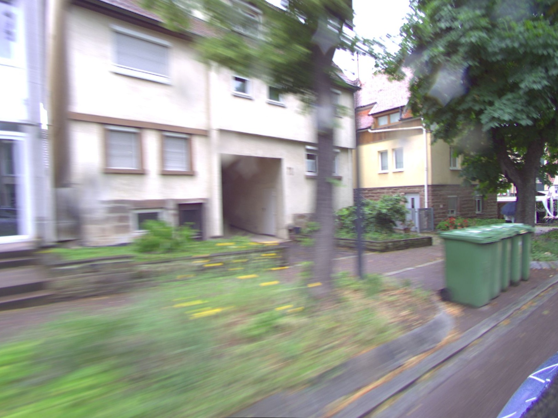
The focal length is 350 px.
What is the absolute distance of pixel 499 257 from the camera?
5.61m

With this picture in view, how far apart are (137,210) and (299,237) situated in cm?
610

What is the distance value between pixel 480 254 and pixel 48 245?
8.47 meters

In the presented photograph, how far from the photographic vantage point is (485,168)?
1114 cm

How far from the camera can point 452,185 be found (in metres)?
20.5

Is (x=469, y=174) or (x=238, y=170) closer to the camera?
(x=469, y=174)

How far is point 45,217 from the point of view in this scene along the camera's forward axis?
24.8 ft

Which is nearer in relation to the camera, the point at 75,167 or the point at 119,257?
the point at 119,257

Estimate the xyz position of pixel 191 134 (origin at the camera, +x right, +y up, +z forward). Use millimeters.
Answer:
(-2699, 2195, 10508)

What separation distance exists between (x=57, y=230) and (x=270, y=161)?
8439mm

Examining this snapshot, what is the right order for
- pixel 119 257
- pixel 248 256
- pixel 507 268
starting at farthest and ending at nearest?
pixel 248 256, pixel 507 268, pixel 119 257

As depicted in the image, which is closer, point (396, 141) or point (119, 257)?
point (119, 257)

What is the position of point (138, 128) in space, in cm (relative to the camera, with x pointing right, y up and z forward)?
(-388, 213, 935)

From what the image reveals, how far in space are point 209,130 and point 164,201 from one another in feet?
8.76

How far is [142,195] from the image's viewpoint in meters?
9.43

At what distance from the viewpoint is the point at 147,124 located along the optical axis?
947 centimetres

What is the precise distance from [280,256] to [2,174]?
8.27m

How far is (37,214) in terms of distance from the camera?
744 cm

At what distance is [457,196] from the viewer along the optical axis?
21.2 meters

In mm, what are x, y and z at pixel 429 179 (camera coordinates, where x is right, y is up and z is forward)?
(8226, 1565, 19419)

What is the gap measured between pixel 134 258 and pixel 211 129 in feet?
19.2

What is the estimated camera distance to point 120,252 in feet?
22.0

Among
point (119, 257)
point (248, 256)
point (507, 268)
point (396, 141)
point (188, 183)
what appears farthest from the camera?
point (396, 141)
